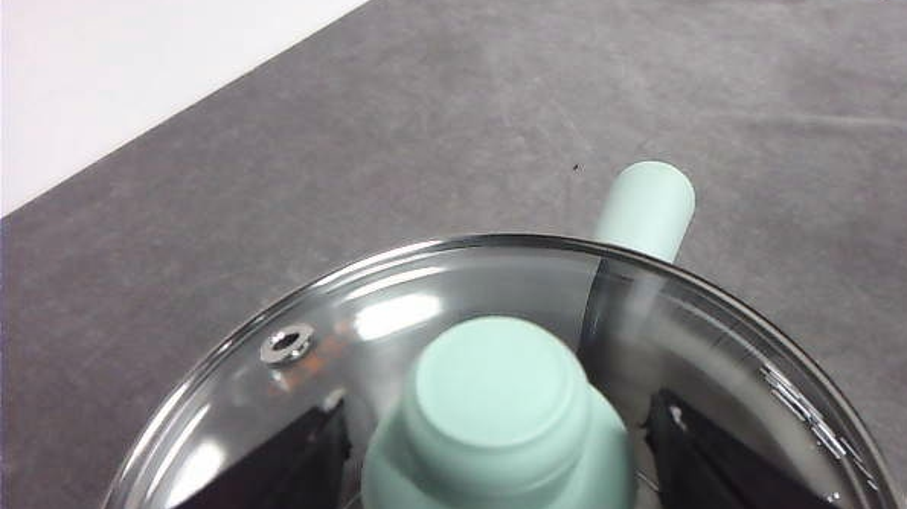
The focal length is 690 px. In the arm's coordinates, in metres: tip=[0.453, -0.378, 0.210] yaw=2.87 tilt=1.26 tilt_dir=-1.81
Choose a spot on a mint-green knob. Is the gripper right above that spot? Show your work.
Mint-green knob: pixel (502, 479)
Where the gripper would land: (504, 415)
Offset right in the image ≈ 0.001 m
Offset up in the image ≈ -0.017 m
Image right, in the arm's axes = (cos(yaw), sin(yaw)) = (cos(2.87), sin(2.87)) = (-0.963, 0.268)
Image up, in the arm's axes = (-sin(yaw), cos(yaw)) = (-0.268, -0.963)
Move = offset right * image right + offset up * image up = 0.001 * (-0.963, 0.268) + (-0.017) * (-0.268, -0.963) = (0.004, 0.017) m
Goal = tip + move = (0.453, -0.378) + (0.004, 0.017) = (0.457, -0.361) m
Distance to move = sqrt(0.004^2 + 0.017^2) = 0.017 m
Lined up (within 0.02 m)? 0.017 < 0.02, so yes
